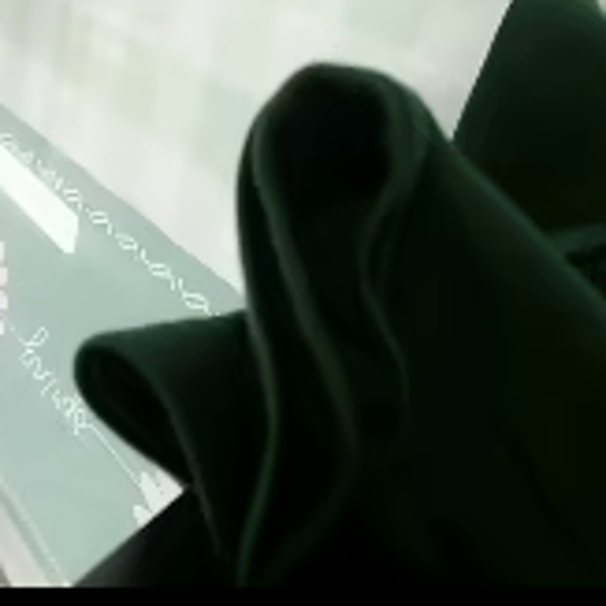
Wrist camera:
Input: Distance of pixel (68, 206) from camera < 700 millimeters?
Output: yes
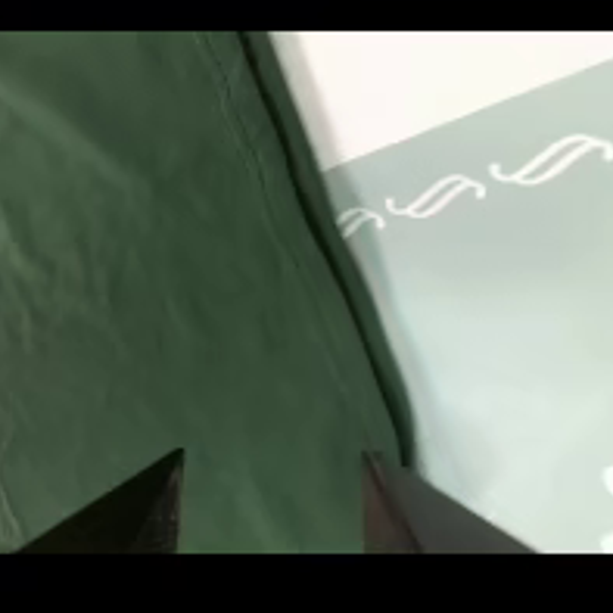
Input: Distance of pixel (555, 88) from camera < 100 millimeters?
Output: no
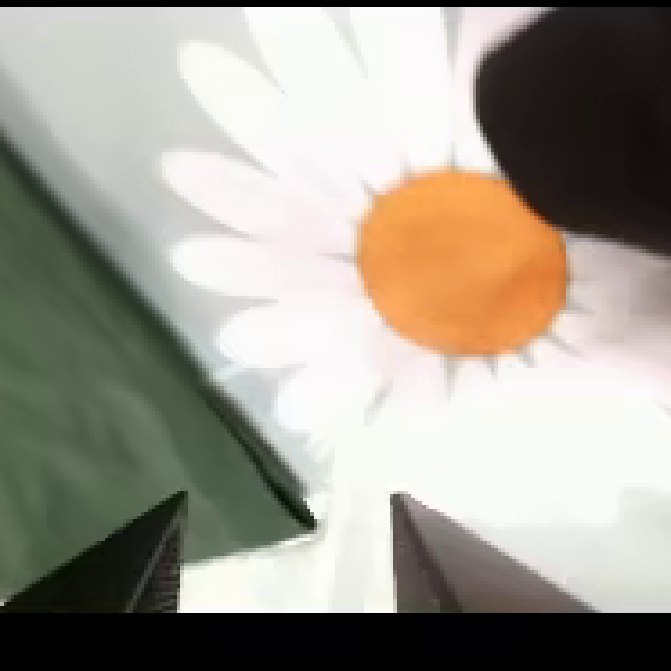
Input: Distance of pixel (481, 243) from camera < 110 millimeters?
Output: no
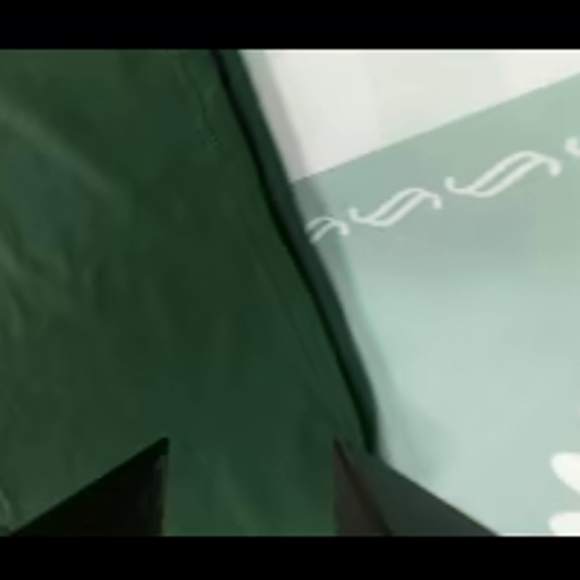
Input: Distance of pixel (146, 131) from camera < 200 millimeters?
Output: no
